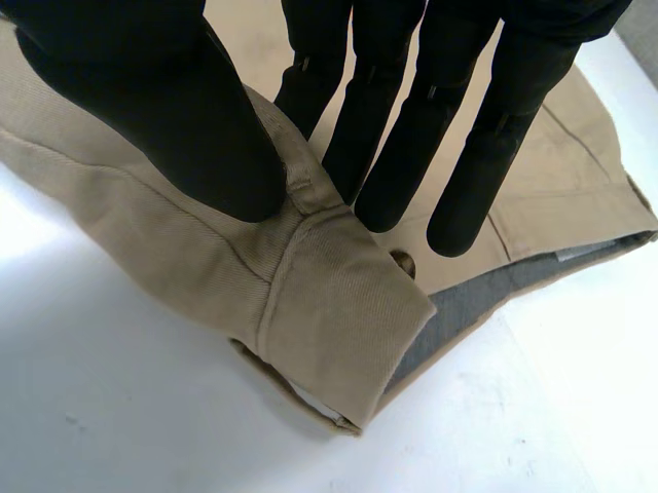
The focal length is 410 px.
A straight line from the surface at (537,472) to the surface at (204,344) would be 17 cm long.
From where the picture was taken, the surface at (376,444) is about 16 cm away.
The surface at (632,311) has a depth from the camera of 29 cm.
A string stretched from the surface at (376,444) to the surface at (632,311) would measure 24 cm.
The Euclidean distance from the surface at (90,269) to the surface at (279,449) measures 9 cm.
